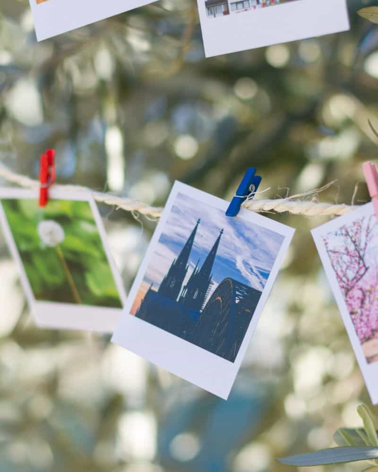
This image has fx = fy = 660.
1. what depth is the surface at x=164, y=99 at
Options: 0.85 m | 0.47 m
0.47 m
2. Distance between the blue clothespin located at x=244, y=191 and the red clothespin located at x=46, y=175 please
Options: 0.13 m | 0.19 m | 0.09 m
0.13 m
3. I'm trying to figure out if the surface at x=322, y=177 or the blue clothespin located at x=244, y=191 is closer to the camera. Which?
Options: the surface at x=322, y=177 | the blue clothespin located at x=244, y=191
the blue clothespin located at x=244, y=191
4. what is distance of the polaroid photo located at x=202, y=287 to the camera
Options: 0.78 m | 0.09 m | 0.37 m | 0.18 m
0.37 m
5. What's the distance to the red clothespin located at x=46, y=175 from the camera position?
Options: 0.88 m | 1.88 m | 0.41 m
0.41 m
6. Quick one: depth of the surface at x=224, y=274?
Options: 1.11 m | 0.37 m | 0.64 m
0.37 m
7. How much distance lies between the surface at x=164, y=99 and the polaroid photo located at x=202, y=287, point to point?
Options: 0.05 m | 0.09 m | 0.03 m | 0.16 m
0.16 m
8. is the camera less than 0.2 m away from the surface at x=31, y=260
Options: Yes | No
No
